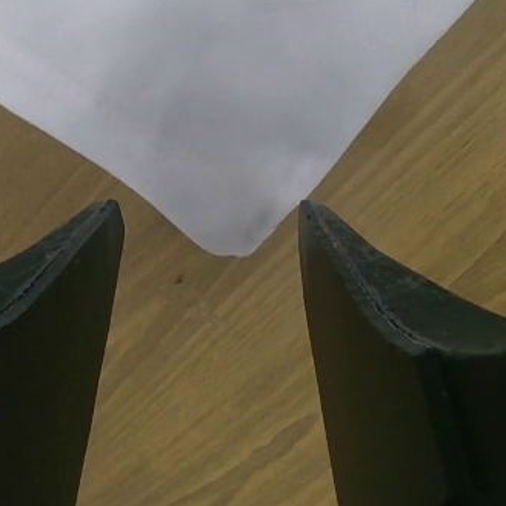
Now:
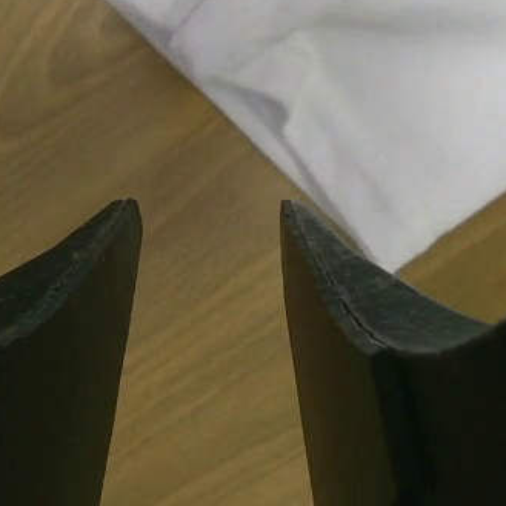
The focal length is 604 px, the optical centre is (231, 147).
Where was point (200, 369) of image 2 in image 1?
out of view
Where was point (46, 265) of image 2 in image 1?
on the gripper
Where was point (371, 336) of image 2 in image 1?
on the gripper
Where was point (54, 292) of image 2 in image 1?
on the gripper
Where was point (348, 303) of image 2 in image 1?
on the gripper
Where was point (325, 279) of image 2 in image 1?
on the gripper
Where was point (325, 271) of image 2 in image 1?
on the gripper
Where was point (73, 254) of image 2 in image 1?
on the gripper
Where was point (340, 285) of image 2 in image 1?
on the gripper
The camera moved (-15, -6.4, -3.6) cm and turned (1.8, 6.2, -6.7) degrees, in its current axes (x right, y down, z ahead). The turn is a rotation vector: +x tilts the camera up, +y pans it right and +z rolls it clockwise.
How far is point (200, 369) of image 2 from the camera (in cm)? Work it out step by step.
Same point in image 1: out of view, so can't triangulate
Estimated depth ≈ 22.6 cm
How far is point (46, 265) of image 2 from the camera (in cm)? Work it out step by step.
Same point in image 1: it moves with the camera, so can't triangulate
Estimated depth ≈ 10.1 cm
